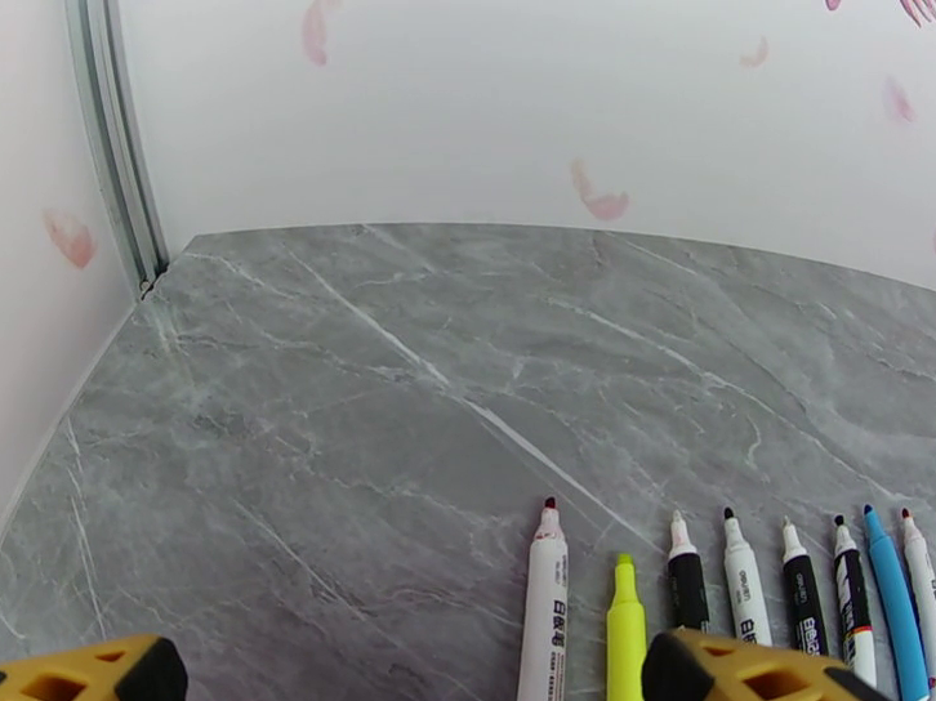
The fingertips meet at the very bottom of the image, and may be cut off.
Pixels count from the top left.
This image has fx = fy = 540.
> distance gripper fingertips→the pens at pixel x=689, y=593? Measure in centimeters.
14.1
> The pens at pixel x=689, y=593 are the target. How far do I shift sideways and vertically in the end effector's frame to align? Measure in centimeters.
10.4 to the right, then 6.4 down
